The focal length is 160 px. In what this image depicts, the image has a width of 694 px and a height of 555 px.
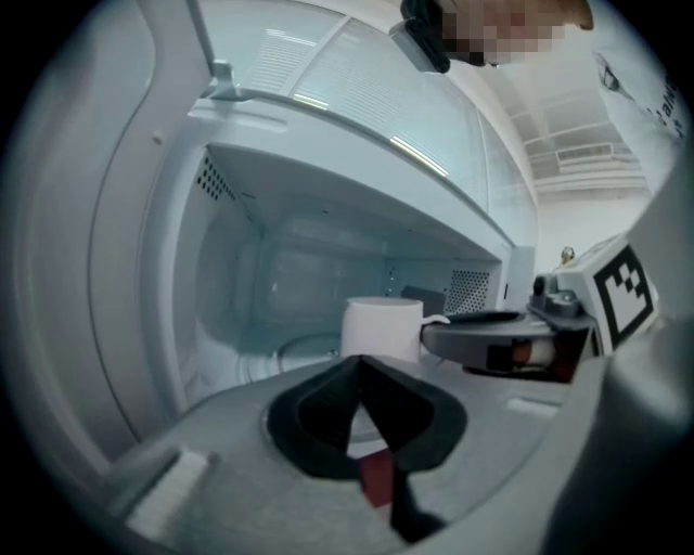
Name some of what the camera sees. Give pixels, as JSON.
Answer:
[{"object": "round glass plate", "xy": [304, 350]}]

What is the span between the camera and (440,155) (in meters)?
0.613

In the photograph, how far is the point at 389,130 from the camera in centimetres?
48.8

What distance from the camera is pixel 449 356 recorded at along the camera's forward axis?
107 millimetres

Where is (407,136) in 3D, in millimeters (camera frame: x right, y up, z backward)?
(232, 572, -524)

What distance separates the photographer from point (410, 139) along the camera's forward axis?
1.742 feet

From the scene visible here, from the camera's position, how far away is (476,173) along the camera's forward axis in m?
0.764

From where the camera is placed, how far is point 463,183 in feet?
2.290

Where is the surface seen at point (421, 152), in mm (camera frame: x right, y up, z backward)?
(299, 523, -558)

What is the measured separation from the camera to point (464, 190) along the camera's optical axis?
2.312 feet

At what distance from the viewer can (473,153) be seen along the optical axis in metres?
0.748
